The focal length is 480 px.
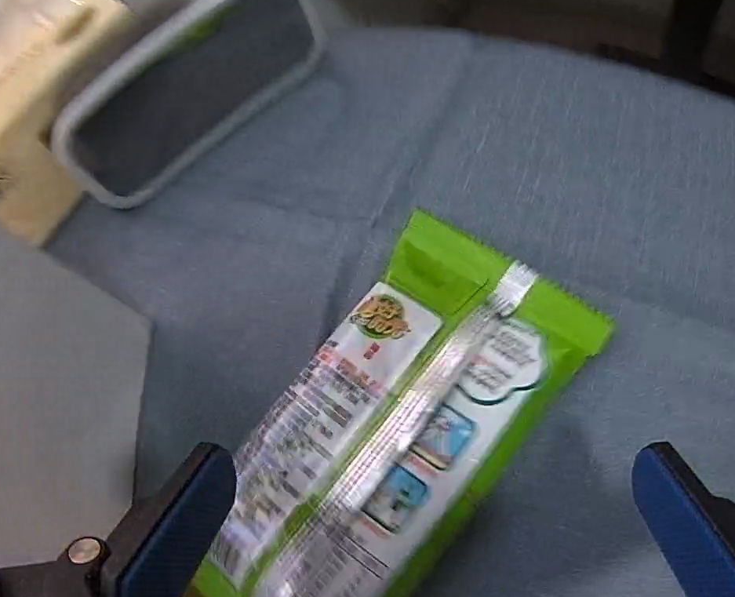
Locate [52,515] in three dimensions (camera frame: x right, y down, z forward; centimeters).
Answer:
(-11.9, 7.7, 13.7)

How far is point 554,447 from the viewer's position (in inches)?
5.55

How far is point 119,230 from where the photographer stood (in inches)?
9.20

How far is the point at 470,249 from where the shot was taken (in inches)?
6.51

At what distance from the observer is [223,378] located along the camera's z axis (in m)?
0.184

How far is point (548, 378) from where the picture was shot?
136 millimetres

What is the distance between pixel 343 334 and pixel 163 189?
0.144 metres

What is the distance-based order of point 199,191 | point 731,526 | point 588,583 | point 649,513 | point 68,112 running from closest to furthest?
1. point 731,526
2. point 649,513
3. point 588,583
4. point 68,112
5. point 199,191

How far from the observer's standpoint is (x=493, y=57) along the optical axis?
0.208 metres

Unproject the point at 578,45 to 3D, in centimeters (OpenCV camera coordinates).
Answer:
(49.0, -62.4, 97.3)

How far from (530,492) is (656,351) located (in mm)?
64

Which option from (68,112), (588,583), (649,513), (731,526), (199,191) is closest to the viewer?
(731,526)

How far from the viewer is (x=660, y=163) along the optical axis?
0.165 meters

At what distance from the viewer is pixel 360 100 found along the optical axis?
8.55 inches

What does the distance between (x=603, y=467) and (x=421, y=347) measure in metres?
0.071

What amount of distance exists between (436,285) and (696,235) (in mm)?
103

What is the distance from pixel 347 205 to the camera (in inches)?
7.72

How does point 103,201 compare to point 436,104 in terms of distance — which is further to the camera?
point 103,201

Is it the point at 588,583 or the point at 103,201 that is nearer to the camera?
the point at 588,583

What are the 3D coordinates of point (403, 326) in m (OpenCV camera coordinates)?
(0.011, 0.009, 0.153)

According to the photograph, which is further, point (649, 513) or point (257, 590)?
point (257, 590)

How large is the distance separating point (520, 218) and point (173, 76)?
17.3 cm

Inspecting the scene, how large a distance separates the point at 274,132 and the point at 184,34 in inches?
2.68
